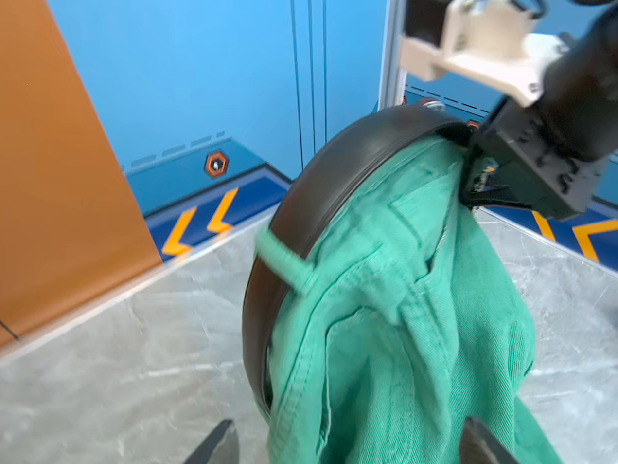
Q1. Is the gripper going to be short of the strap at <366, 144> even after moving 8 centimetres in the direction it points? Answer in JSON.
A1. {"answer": true}

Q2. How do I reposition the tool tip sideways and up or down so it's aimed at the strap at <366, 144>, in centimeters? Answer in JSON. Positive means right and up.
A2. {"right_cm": 0.8, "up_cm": 5.4}

